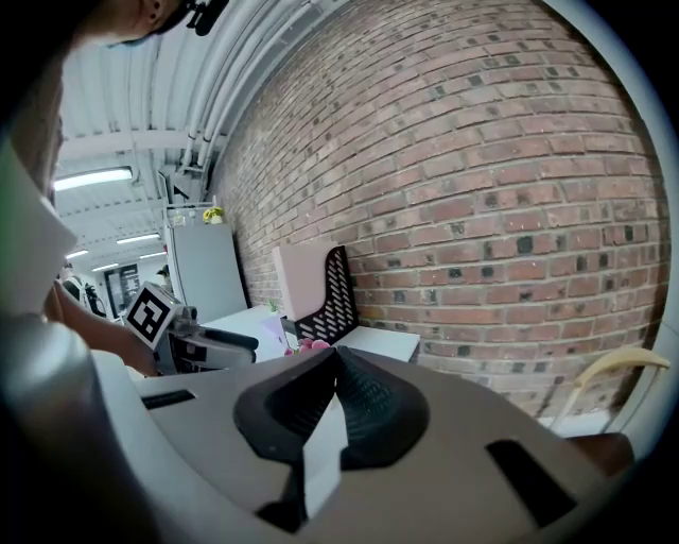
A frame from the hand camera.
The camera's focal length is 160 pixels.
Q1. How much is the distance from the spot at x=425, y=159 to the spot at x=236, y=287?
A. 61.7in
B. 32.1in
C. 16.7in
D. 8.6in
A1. A

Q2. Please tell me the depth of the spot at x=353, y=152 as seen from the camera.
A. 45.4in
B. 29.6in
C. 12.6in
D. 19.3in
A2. D

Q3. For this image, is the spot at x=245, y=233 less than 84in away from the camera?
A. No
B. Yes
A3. B

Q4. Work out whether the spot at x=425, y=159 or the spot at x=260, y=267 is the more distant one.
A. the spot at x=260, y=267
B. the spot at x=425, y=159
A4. A

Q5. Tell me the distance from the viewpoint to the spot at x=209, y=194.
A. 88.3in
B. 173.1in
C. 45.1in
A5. A

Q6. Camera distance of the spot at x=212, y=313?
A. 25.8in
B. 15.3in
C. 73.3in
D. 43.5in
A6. D

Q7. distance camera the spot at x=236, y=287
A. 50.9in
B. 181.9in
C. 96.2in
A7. A

